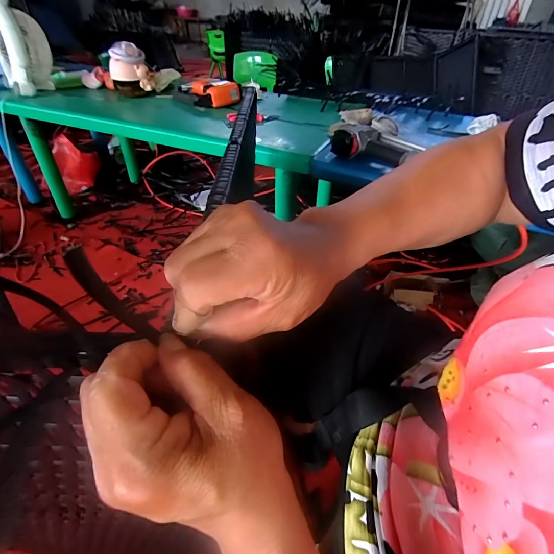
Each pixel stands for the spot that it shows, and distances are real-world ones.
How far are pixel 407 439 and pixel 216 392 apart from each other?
166mm

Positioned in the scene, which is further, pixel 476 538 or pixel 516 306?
pixel 516 306

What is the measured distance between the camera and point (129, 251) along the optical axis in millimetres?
1310

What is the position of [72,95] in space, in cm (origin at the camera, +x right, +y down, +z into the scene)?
(-70.5, -62.3, 114.6)

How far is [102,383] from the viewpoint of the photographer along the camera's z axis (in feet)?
0.45

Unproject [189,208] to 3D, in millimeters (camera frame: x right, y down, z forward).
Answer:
(-402, -316, 1529)

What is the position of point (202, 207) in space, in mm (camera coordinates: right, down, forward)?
(-339, -317, 1522)

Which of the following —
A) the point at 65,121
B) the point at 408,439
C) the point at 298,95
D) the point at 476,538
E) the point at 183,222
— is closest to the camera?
the point at 476,538

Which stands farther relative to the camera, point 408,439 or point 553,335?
point 408,439

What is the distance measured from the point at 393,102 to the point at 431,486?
1.09 m

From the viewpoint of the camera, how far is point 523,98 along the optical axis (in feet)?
5.71

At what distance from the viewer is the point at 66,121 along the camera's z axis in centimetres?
101.4

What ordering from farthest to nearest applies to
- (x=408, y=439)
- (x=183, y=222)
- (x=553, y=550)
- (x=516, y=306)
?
1. (x=183, y=222)
2. (x=408, y=439)
3. (x=516, y=306)
4. (x=553, y=550)

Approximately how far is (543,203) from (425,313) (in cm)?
87.4

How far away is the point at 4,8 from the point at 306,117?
0.96 m

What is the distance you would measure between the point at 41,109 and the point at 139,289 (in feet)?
2.05

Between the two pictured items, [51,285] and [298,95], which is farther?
[298,95]

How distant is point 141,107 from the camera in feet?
3.44

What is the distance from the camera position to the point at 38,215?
147.9 cm

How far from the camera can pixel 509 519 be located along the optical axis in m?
0.14

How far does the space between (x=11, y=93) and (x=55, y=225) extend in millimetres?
490

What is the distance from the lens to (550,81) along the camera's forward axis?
1721mm

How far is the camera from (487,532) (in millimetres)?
151
